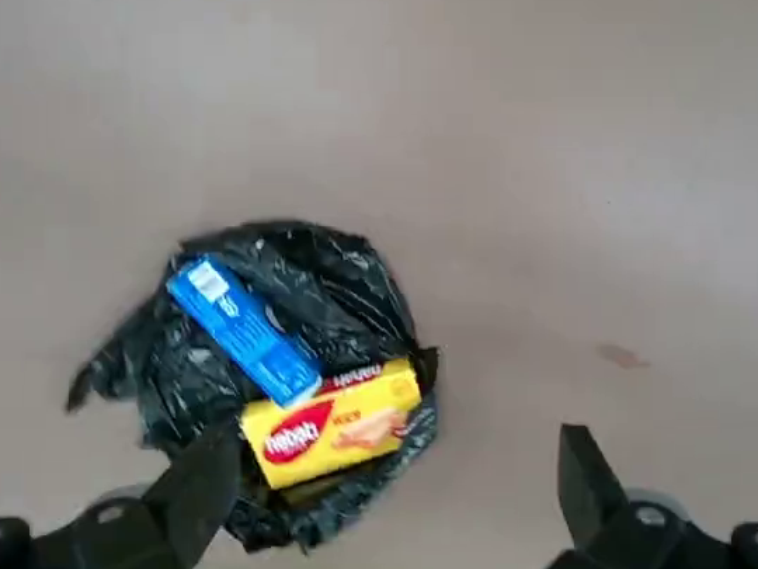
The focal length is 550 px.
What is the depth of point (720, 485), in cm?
71.4
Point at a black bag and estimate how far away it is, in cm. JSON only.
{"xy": [330, 291], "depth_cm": 58.6}
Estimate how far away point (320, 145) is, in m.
0.587
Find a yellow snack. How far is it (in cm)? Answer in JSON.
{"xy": [351, 423], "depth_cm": 61.7}
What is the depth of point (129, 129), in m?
0.569
